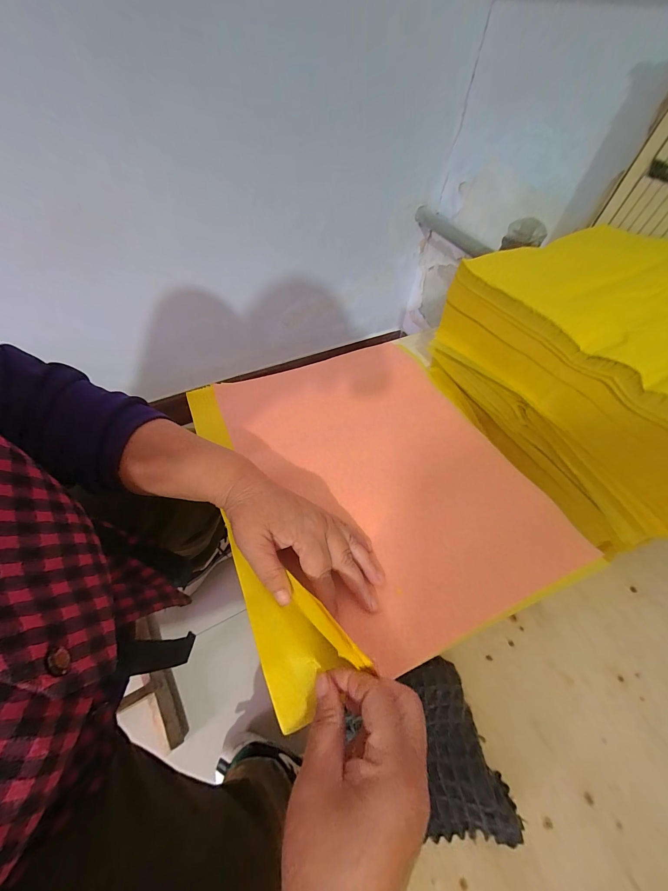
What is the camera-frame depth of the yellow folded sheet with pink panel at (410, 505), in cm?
33.6
